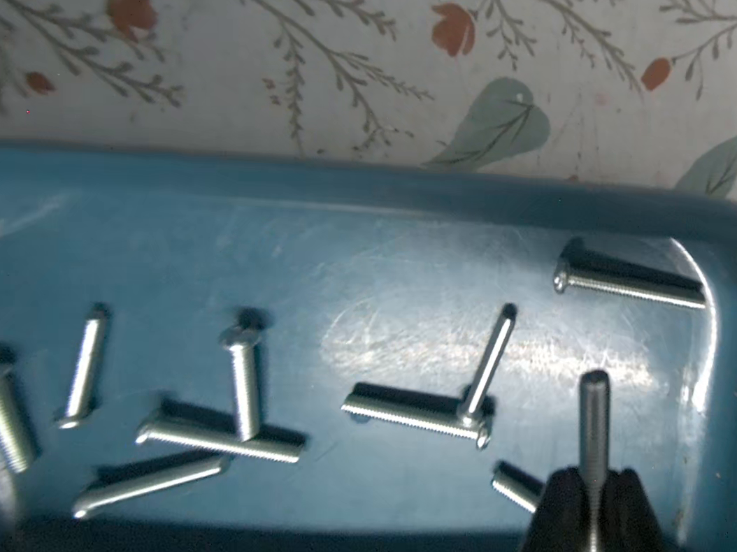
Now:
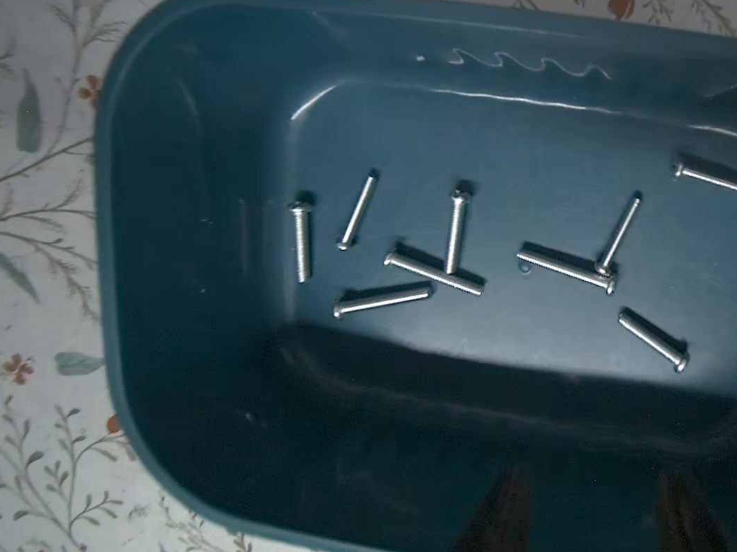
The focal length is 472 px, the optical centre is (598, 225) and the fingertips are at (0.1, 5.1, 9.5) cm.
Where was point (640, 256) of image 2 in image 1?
[521, 388]
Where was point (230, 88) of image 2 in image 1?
out of view
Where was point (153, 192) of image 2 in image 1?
out of view
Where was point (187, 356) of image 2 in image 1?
out of view
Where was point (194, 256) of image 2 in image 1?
out of view
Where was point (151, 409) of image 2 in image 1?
out of view
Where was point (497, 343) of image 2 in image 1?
[339, 512]
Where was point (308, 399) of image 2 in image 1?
out of view
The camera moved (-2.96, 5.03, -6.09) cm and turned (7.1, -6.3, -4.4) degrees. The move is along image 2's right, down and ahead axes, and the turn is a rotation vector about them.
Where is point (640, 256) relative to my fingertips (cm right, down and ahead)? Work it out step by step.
Match in image 1: (521, 388)
Lens distortion: small
Corrected for the turn = (521, 388) rotated by (-7.1, 6.3, 4.4) degrees = (556, 449)
Disparity in y = 449 - 256 = 193 px
Pixels from centre = 449 - 225 = 224 px
Depth = (focal length · move down - pixels from centre · move ahead) / disparity = (472 · 5.03 - 224 · (-6.09)) / 193 = (2374.16 - (-1364.16)) / 193 = 3738.32 / 193 = 19.4 cm
Right of the camera = (x - centre x) · depth / focal length = (640 - 598) · 19.4 / 472 = 1.7 cm
Down from the camera = (y - centre y) · depth / focal length = (256 - 225) · 19.4 / 472 = 1.3 cm
Offset = (right, down, depth) - fingertips = (1.7, 1.3, 19.4) - (0.1, 5.1, 9.5) = (1.6, -3.8, 9.9) cm
If I closed now, would that point be between the fingertips? no
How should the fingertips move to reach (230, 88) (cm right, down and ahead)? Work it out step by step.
Match in image 1: out of view, so can't triangulate
Estimated depth ≈ 17.1 cm
Right of the camera ≈ -13.4 cm
Down from the camera ≈ -4.6 cm
Offset = (right, down, depth) - fingertips = (-13.4, -4.6, 17.1) - (0.1, 5.1, 9.5) = (-13.5, -9.7, 7.6) cm
If I closed now, would that point be between the fingertips? no
